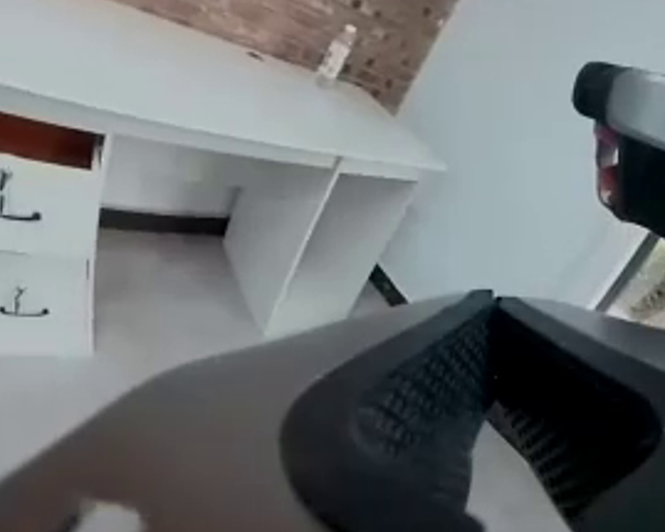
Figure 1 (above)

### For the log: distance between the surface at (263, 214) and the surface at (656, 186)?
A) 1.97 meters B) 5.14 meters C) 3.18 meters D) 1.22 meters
D

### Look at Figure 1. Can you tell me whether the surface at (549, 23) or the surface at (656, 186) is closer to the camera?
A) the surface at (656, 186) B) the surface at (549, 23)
A

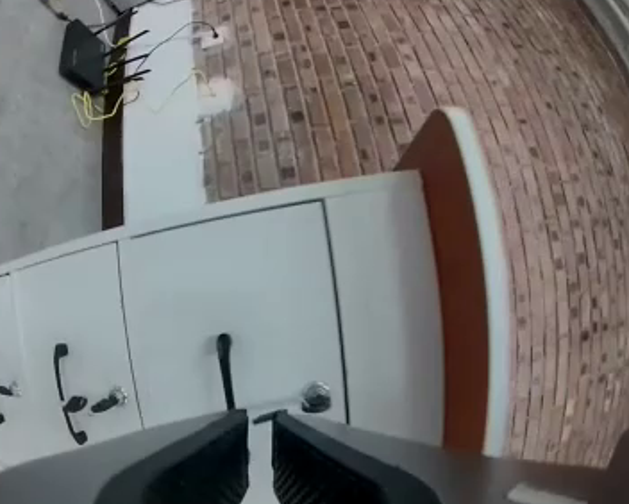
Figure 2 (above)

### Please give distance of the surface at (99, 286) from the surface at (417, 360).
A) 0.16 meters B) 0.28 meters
B

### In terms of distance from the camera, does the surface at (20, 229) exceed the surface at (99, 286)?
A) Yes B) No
A

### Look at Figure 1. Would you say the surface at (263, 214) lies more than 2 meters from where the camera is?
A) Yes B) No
B

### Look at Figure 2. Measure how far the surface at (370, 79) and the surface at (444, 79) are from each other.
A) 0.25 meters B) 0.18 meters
A

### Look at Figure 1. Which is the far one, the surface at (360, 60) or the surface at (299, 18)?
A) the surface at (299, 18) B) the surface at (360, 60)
B

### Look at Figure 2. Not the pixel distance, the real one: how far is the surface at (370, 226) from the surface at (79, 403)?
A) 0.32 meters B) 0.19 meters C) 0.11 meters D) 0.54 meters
A

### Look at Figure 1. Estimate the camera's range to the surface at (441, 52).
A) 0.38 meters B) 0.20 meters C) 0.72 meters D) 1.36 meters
D

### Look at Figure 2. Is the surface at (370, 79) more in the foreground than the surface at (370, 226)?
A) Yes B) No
B

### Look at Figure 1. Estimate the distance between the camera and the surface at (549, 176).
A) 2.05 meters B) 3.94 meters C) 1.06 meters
C

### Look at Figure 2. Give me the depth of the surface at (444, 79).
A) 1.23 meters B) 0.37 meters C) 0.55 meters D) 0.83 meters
D

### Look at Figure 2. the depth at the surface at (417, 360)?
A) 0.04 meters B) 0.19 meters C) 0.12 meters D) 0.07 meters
B

